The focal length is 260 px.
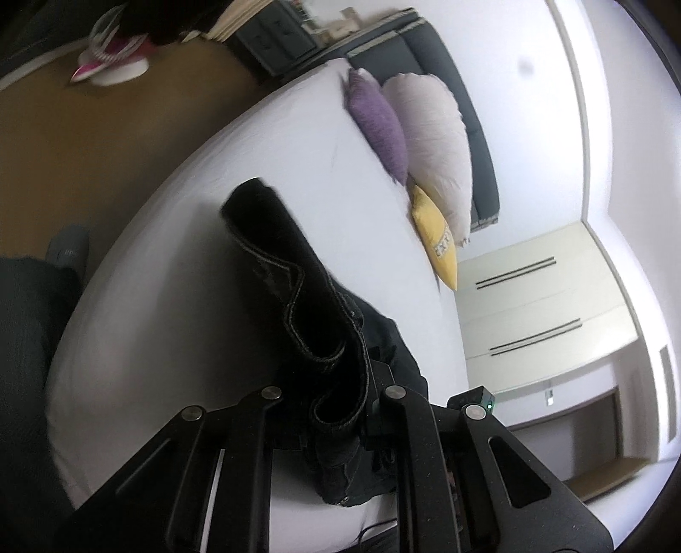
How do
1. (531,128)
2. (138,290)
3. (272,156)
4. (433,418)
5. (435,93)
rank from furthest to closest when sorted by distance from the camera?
(531,128) → (435,93) → (272,156) → (138,290) → (433,418)

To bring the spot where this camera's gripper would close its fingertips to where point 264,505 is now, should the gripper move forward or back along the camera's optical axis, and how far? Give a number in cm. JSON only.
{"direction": "back", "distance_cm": 8.9}

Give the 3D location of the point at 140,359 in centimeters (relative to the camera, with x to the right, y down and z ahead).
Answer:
(-12.1, 4.7, 12.6)

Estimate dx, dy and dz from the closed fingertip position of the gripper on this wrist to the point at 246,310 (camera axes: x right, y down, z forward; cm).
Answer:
(-7.5, -1.2, 8.3)

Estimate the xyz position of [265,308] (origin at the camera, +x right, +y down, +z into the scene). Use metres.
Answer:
(-0.062, 0.022, 0.229)

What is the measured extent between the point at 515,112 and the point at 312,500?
296.2 cm

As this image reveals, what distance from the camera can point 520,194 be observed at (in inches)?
91.96

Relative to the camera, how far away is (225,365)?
0.18 meters

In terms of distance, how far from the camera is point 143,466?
0.133ft

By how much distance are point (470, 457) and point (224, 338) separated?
0.594 feet

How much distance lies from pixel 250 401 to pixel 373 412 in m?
0.04

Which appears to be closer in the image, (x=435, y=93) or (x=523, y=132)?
(x=435, y=93)

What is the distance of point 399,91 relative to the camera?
1288mm

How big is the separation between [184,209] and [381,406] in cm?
20.9

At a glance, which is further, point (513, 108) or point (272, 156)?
point (513, 108)

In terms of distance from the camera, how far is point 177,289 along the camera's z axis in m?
0.17

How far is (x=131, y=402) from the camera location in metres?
0.11

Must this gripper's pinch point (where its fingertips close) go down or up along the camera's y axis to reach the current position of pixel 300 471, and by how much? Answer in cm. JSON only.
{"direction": "down", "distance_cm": 13.8}

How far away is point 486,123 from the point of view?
6.106 ft

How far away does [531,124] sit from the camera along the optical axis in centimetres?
171.5

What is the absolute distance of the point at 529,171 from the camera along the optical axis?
2.10 meters

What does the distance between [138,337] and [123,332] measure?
0.01 metres

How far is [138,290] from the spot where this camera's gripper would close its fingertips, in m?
0.14

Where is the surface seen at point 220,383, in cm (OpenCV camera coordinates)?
(-8.3, 7.3, 17.0)

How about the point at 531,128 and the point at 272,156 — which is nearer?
the point at 272,156

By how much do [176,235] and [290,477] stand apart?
22.7cm

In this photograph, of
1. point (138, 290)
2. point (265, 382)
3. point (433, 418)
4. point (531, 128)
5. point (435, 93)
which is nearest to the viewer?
point (433, 418)
